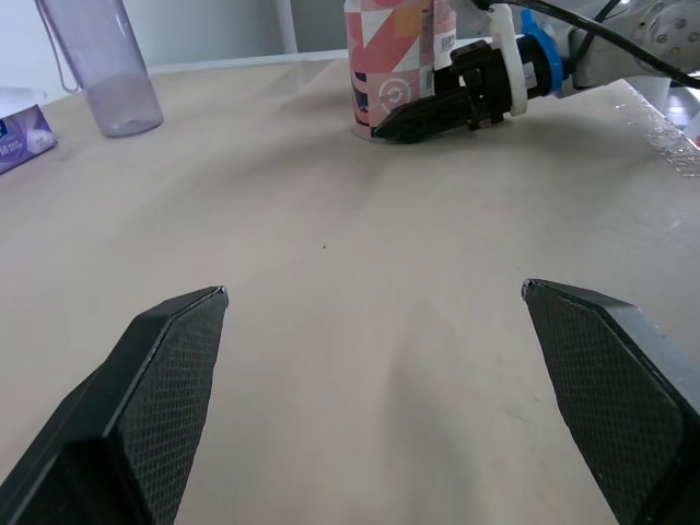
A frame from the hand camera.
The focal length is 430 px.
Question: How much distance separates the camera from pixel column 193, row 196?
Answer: ~31.1 centimetres

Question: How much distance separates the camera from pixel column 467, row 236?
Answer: ~23.9 centimetres

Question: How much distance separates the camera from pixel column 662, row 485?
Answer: ~6.0 centimetres

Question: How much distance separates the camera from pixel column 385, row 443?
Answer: ~14.3 centimetres

